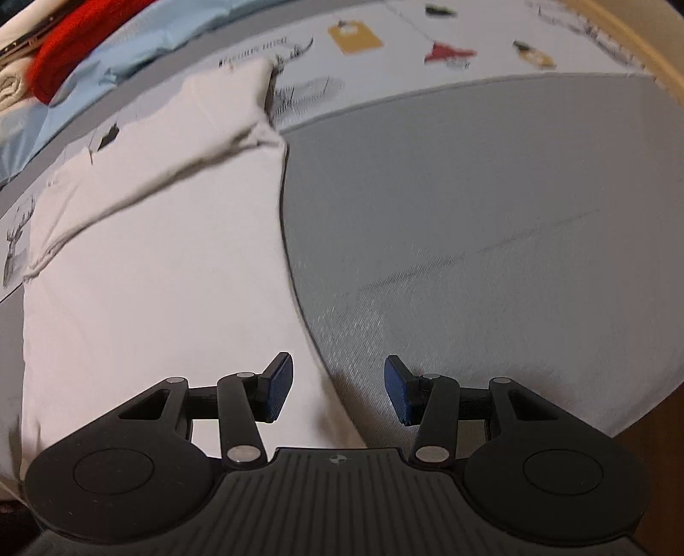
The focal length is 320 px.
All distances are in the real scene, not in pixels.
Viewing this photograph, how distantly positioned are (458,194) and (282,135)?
0.19 meters

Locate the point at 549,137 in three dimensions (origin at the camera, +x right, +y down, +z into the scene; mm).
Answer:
(216, -154, 252)

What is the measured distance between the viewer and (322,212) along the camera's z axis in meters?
0.27

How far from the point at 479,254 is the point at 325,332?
0.425ft

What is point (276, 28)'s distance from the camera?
43.0 cm

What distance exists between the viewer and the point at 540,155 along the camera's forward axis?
247mm

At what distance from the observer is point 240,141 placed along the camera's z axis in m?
0.30

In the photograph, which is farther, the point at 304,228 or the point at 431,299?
the point at 304,228

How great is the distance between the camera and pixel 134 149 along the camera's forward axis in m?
0.37

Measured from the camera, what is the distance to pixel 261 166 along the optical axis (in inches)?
11.33

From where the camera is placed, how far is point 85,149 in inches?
17.13

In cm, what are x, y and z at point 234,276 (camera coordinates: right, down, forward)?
(-8.9, -0.9, 25.9)

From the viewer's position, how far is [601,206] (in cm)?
21.7

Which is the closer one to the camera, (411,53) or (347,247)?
(347,247)

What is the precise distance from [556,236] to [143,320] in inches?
14.71

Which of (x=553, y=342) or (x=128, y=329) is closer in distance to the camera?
(x=553, y=342)

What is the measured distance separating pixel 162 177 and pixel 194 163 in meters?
0.04
